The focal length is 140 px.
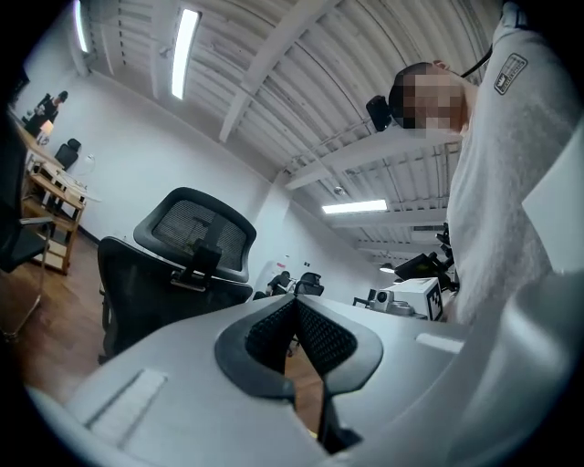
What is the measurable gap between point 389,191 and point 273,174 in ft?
7.812

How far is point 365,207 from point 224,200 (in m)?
2.445

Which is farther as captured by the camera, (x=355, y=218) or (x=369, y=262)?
(x=369, y=262)

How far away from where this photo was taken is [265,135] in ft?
6.953

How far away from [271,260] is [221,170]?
2.059 meters

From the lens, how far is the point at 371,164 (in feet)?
6.224

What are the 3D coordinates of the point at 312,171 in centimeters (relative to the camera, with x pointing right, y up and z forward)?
(32.5, 101.1, 217.4)

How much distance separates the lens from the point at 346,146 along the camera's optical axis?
5.756 feet

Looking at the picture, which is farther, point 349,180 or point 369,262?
point 369,262

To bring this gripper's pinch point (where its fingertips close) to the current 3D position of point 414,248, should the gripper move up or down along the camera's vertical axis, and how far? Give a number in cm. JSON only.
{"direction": "down", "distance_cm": 48.6}

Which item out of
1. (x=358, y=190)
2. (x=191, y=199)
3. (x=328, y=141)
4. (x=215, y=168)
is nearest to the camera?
(x=191, y=199)

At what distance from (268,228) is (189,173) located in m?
1.765

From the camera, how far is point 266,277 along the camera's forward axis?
8.685ft

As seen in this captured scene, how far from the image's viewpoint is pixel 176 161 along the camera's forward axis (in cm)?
177.1

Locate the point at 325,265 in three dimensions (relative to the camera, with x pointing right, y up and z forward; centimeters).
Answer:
(98.4, -105.9, 405.5)

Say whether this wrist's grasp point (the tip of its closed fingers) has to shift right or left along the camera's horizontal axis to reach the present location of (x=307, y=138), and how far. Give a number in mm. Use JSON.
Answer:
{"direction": "right", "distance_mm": 228}

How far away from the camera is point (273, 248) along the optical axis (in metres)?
2.970

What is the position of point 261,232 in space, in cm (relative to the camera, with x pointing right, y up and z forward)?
(-60.1, -1.6, 256.3)

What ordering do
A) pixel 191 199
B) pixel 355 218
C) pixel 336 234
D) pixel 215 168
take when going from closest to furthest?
pixel 191 199
pixel 215 168
pixel 355 218
pixel 336 234

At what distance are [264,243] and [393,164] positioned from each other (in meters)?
2.599

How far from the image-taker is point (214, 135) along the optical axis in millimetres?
2016

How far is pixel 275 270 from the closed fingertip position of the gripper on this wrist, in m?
2.664

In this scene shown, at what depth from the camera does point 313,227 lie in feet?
12.288

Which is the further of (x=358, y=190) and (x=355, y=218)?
(x=355, y=218)

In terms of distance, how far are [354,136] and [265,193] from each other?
199.9cm

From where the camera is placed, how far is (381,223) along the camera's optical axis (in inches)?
112.43

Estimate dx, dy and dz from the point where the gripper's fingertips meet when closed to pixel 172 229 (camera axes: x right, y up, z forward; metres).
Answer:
(-0.299, 0.058, 0.157)
